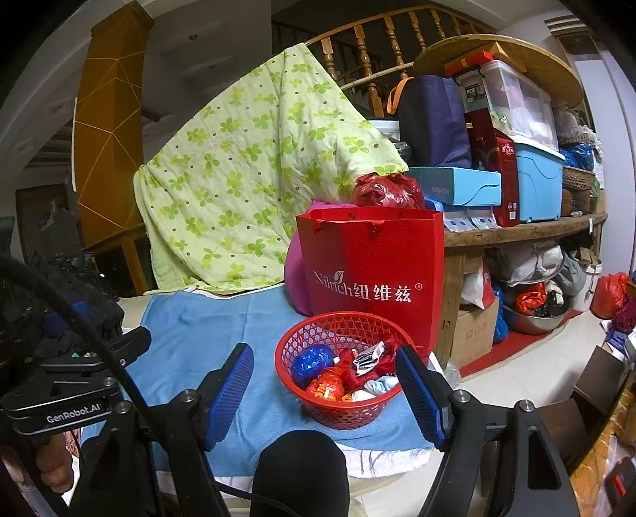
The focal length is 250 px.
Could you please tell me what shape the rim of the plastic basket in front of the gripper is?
The rim of the basket is round.
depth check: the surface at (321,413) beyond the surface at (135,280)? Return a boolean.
false
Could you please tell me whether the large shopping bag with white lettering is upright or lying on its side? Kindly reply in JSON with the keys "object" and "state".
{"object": "shopping bag", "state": "upright"}
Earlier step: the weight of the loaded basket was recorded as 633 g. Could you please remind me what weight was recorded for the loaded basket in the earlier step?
The recorded weight of the loaded basket was 633 g.
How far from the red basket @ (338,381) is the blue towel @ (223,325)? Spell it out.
fifty-five centimetres
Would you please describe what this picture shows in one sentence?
A gripper reaches into a cluttered indoor space where a basket of small items and a shopping bag sit on a blue cloth, beside a draped floral fabric and a wooden shelf piled with boxes and bags.
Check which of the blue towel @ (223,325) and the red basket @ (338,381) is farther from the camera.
the blue towel
